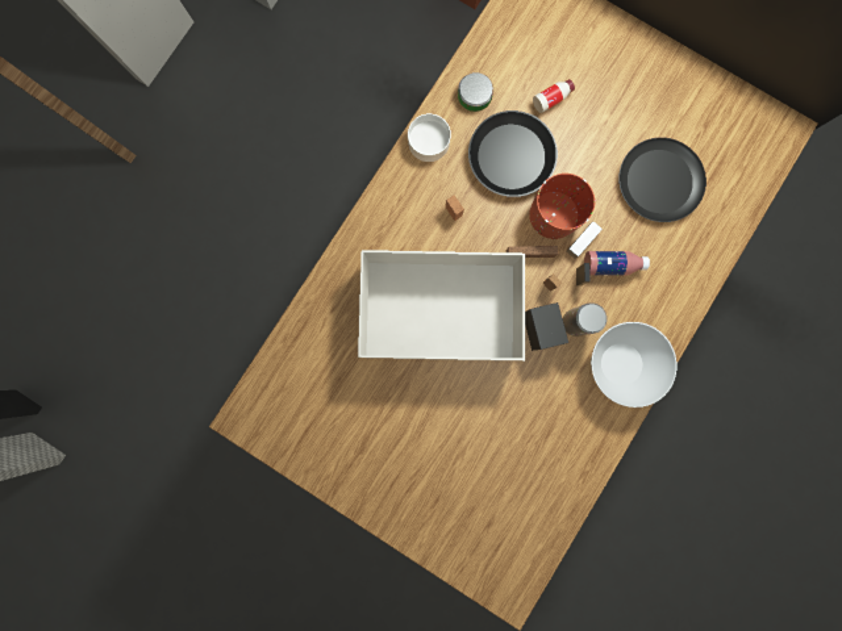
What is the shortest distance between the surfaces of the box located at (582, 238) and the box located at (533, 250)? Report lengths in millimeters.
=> ~28 mm
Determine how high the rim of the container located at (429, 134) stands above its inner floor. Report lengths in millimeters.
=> ~35 mm
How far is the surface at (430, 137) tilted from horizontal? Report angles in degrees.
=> ~0 deg
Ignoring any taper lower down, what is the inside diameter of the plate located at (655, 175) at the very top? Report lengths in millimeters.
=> ~203 mm
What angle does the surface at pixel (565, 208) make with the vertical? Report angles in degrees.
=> ~90 deg
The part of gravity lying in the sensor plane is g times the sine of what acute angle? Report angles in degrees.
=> ~5 deg
